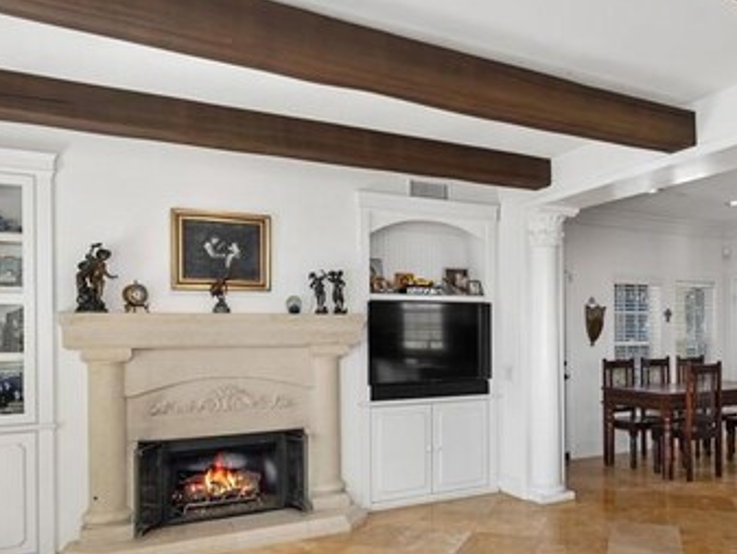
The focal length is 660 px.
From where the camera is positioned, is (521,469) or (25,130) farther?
(521,469)

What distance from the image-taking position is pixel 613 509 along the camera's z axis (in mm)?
4616

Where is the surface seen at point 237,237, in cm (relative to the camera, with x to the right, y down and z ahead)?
(-87, -25, 486)

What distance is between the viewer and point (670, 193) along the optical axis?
5970 millimetres

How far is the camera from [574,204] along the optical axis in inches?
198

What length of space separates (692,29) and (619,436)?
516 centimetres

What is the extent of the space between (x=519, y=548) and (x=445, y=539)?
0.52 metres

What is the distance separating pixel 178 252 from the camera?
4712 millimetres

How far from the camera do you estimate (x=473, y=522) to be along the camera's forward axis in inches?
179

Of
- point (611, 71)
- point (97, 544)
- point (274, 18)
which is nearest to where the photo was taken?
point (274, 18)

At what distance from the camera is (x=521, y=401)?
5240 mm

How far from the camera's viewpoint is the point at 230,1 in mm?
2654

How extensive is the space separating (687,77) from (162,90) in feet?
8.81

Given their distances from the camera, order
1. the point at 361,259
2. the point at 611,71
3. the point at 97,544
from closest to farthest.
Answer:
the point at 611,71
the point at 97,544
the point at 361,259

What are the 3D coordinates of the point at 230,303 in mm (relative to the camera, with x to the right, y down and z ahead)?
(-920, 201, 4813)

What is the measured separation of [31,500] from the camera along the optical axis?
168 inches

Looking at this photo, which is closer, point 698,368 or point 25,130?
point 25,130

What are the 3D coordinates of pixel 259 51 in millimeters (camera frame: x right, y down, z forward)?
(-388, -838, 2705)

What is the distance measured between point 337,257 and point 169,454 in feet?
5.91

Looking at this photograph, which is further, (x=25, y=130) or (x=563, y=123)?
(x=25, y=130)

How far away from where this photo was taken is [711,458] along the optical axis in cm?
614

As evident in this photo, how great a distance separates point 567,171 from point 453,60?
1.99 metres

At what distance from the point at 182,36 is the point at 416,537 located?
10.5ft
